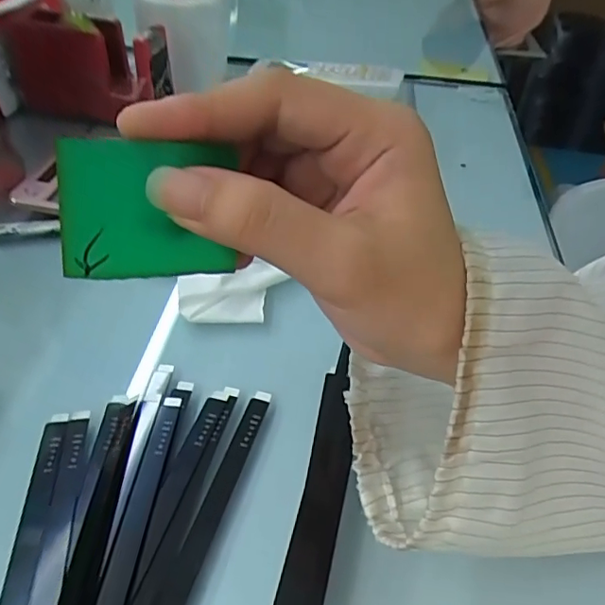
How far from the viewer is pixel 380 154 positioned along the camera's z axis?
16.3 centimetres

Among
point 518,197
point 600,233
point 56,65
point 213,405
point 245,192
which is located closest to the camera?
point 245,192

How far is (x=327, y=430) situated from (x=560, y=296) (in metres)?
0.152

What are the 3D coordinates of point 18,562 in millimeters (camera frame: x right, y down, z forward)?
(-114, 104, 217)

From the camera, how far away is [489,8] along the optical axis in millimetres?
1576

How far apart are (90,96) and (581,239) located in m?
0.802

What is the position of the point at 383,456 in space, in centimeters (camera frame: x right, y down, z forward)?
(3.5, 6.6, 23.2)

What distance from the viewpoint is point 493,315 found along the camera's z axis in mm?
180

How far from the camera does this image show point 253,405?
0.940 feet

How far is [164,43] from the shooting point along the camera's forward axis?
1.614 ft

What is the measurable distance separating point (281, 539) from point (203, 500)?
1.61 inches

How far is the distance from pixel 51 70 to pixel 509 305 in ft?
1.521

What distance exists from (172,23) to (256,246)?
0.484m

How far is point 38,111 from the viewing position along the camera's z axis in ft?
1.691

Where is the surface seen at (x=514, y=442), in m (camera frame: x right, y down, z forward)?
(0.073, 0.049, 0.188)

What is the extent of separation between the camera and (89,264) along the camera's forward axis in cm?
15.6

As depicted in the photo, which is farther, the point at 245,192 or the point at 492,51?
the point at 492,51

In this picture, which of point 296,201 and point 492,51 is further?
point 492,51

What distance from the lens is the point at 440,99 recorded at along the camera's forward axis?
0.608 metres

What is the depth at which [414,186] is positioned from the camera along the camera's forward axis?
0.165m

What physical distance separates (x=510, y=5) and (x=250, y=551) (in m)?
1.761

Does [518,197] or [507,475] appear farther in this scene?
[518,197]

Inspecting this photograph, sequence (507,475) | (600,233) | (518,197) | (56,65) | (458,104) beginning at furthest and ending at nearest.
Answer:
(600,233)
(518,197)
(458,104)
(56,65)
(507,475)
